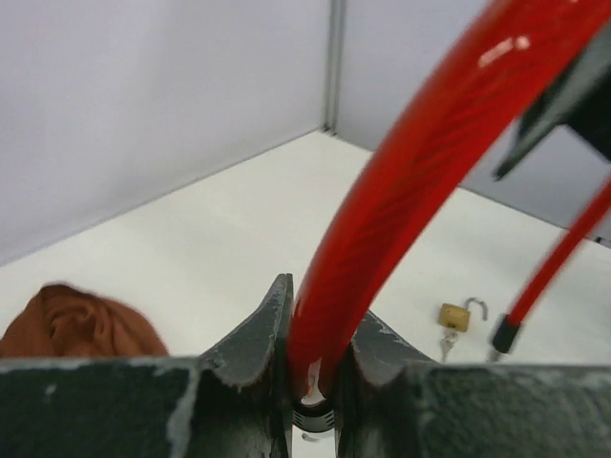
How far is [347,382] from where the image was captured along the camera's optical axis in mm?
73

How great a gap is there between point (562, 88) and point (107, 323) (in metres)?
0.49

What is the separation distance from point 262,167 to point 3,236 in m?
0.45

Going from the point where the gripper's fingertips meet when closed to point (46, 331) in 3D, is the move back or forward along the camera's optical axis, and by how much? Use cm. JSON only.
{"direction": "forward", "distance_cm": 31.5}

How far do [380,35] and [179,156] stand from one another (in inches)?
19.28

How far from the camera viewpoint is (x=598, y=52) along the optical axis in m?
0.17

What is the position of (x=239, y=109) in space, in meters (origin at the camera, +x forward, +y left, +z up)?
(0.839, 0.133, 0.242)

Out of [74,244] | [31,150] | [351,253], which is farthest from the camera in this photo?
[74,244]

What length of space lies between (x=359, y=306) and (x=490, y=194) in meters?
0.88

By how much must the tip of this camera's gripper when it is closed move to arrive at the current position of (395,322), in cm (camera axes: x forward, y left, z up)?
(37.9, -11.3, -10.2)

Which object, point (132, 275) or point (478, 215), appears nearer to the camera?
point (132, 275)

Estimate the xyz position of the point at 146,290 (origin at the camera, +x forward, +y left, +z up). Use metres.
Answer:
(0.565, 0.215, -0.083)

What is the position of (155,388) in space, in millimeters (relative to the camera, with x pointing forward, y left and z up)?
(34, 12, -13)

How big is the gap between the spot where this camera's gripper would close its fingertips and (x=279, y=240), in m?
0.51

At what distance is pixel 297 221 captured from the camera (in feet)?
2.29

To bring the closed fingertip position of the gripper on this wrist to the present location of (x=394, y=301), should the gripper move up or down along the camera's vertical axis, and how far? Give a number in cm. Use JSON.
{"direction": "down", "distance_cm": 8.0}

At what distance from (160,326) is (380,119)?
2.243ft

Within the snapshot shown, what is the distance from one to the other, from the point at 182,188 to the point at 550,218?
2.345 feet

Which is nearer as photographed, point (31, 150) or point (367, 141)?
point (31, 150)

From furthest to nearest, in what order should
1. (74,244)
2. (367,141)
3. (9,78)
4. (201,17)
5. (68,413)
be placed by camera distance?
1. (367,141)
2. (201,17)
3. (74,244)
4. (9,78)
5. (68,413)

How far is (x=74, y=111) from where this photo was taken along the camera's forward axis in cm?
61.4

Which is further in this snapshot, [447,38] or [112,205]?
[447,38]

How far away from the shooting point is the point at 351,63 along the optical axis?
945mm

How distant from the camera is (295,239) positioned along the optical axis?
2.176ft

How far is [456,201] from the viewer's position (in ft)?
2.51

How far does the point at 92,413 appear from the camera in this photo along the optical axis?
0.03m

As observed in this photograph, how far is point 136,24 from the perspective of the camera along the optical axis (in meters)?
0.62
